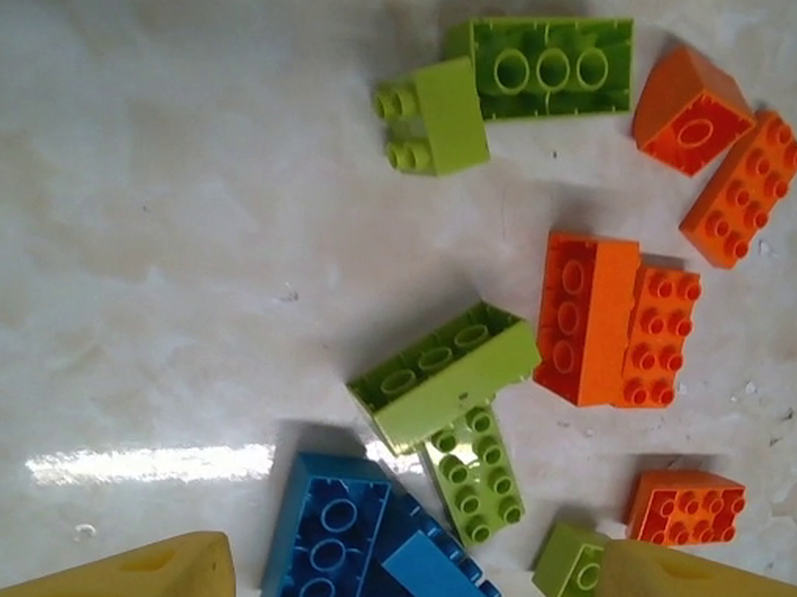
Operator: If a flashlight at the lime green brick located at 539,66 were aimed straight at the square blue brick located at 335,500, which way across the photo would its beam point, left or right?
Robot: Left
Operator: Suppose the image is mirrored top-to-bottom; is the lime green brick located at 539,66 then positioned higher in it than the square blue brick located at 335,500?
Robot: No
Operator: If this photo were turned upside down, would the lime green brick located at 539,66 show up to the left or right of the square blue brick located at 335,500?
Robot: Left
